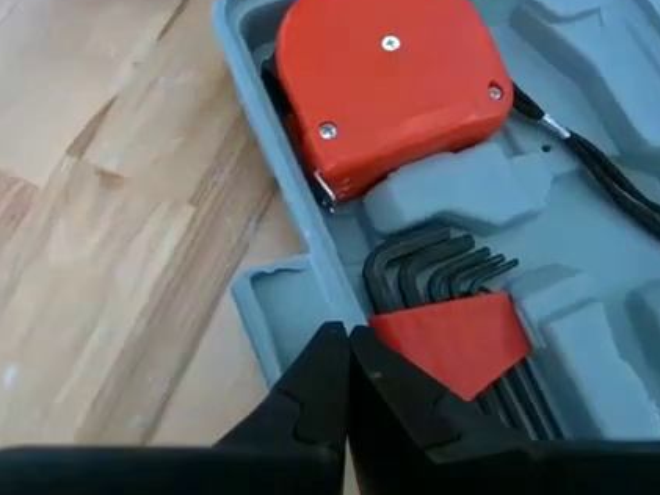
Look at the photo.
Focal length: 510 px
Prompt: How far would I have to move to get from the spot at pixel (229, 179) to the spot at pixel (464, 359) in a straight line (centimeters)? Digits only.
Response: 8.6

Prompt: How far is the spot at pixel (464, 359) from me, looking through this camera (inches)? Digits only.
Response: 4.9

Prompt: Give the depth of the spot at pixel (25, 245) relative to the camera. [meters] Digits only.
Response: 0.142

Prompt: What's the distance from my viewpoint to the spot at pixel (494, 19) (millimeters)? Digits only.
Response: 174

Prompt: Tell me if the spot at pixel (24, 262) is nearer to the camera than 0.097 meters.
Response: no

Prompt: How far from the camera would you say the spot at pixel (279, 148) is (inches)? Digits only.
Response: 5.2

